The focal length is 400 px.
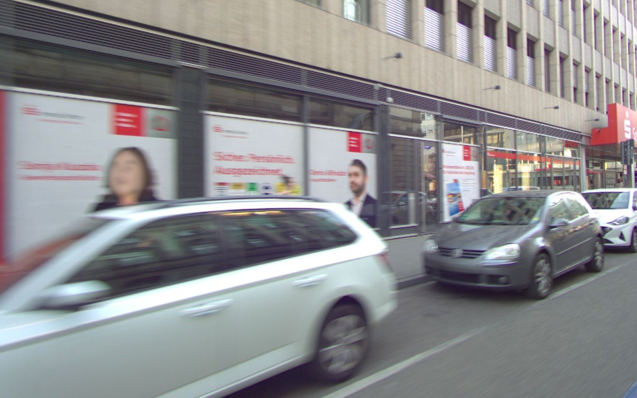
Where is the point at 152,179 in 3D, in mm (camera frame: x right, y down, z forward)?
(-2809, -320, 6849)

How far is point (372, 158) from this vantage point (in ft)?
33.2

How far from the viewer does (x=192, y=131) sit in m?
7.26

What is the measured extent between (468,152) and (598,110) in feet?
43.2

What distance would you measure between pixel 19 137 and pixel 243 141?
11.5 feet

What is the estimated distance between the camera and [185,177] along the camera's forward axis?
7.15 meters

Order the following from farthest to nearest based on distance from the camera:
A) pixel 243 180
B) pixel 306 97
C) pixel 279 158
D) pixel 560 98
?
pixel 560 98, pixel 306 97, pixel 279 158, pixel 243 180

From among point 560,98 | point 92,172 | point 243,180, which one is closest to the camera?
point 92,172

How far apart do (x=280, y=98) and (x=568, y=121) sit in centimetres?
1526

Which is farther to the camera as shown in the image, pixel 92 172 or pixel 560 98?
pixel 560 98

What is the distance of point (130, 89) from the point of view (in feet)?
29.0

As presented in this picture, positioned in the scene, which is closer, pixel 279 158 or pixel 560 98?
pixel 279 158

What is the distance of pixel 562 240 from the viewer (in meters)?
5.78

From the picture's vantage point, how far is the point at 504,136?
15.8 meters

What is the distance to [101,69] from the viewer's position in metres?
7.35

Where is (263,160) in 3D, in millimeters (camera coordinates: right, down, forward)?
(-1120, -758, 8185)

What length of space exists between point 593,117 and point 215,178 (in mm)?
20821

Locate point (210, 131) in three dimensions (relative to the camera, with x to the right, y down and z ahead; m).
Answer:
(-2.02, -1.22, 7.46)

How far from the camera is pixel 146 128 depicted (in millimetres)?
6792

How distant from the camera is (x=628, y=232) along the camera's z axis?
29.1ft

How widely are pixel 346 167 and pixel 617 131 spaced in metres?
17.8

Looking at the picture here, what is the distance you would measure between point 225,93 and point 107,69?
2545 millimetres

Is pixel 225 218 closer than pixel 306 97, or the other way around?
pixel 225 218
